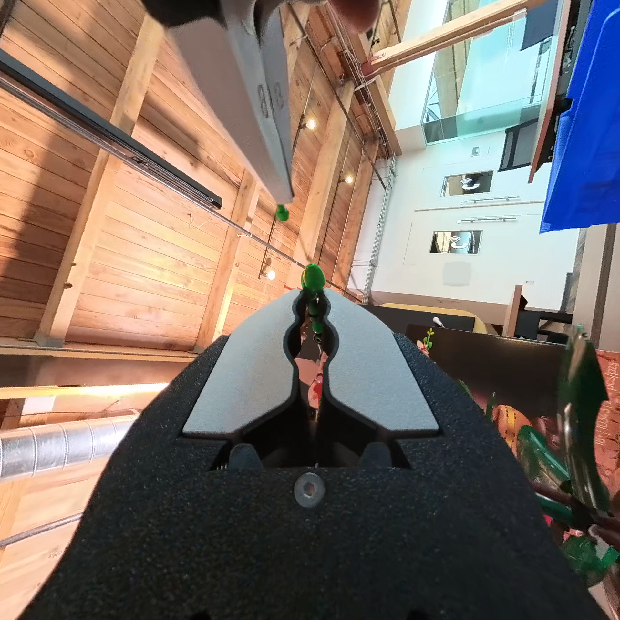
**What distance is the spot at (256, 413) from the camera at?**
It's roughly 6.8 centimeters from the lens.

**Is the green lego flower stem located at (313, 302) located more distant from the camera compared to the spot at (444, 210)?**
No

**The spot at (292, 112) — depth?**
354.5 centimeters.

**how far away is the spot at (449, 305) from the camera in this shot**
Approximately 480.6 centimeters.

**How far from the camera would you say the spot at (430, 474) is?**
5.5 centimeters.

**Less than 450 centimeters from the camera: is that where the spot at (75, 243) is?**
Yes

